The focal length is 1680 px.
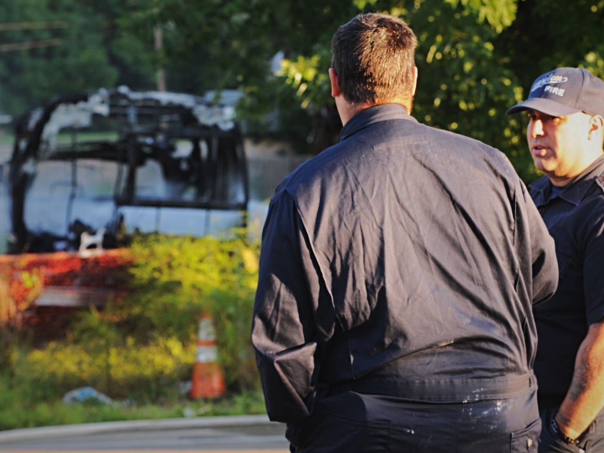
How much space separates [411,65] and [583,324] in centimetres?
149

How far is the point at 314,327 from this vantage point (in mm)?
4038

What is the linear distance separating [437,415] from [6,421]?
10809 millimetres

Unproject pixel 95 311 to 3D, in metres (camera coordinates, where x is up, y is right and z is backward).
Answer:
(-0.94, -2.30, -18.67)

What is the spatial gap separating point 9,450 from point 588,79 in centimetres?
828

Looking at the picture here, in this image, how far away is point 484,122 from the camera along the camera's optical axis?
17.3 metres

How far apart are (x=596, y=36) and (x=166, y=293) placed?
215 inches

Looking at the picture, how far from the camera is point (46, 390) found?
16184 millimetres

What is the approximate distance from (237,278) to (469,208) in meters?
13.4

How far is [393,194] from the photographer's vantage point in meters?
4.06

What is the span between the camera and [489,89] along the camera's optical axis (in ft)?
53.2

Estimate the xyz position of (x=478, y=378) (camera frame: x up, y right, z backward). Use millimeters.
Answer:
(-367, 424, -4024)

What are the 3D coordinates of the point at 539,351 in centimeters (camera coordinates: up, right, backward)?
(-41, 78, -551)

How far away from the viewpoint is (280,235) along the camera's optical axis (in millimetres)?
3960

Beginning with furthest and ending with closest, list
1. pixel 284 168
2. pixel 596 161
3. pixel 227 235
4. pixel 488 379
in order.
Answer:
1. pixel 284 168
2. pixel 227 235
3. pixel 596 161
4. pixel 488 379

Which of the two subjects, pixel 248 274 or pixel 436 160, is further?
pixel 248 274

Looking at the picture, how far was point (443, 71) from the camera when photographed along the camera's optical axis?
16.9 m

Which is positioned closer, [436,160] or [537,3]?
[436,160]

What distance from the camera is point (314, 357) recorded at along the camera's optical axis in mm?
4061

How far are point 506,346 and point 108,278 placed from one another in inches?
625

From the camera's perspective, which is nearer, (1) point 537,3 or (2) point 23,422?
(2) point 23,422

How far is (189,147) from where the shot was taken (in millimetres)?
27019

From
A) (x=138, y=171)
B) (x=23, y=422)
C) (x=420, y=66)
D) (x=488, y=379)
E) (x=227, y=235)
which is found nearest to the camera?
(x=488, y=379)
